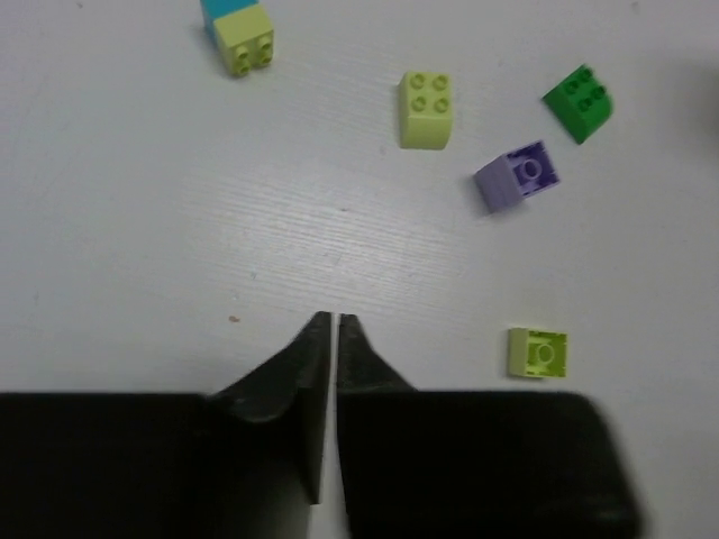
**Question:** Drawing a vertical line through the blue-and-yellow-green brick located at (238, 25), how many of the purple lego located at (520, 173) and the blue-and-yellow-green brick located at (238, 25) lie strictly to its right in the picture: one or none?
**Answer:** one

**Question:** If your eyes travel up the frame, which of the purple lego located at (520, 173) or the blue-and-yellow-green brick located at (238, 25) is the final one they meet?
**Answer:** the blue-and-yellow-green brick

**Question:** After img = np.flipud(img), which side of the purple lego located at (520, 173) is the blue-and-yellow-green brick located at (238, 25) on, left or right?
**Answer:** left

